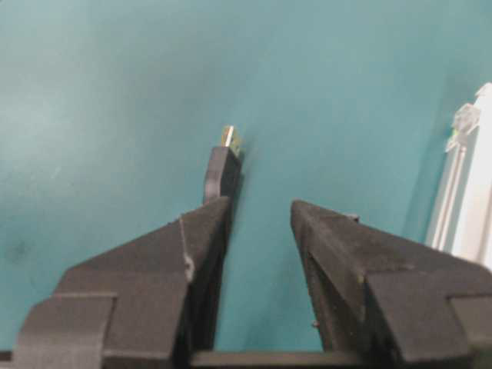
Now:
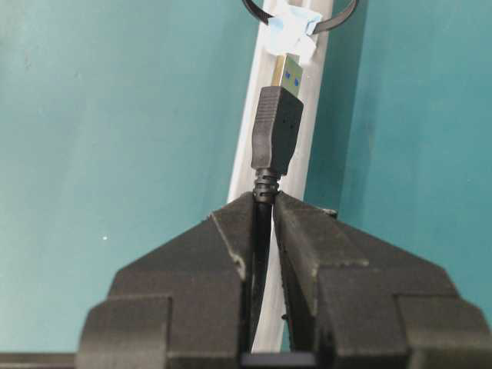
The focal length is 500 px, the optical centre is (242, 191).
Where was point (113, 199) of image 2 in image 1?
out of view
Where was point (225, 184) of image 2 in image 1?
out of view
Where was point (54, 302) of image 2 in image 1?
out of view
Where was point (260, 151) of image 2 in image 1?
moved
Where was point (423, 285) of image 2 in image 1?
on the gripper
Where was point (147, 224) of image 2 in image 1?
out of view
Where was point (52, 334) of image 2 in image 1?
out of view
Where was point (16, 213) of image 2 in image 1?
out of view
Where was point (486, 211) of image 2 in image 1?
out of view
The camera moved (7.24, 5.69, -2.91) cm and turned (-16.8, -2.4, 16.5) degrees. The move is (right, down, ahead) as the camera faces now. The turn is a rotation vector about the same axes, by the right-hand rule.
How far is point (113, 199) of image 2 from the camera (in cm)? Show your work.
In image 1: out of view, so can't triangulate
Depth ≈ 22.0 cm
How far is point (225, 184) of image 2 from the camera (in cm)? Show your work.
In image 1: out of view, so can't triangulate
Depth ≈ 22.5 cm
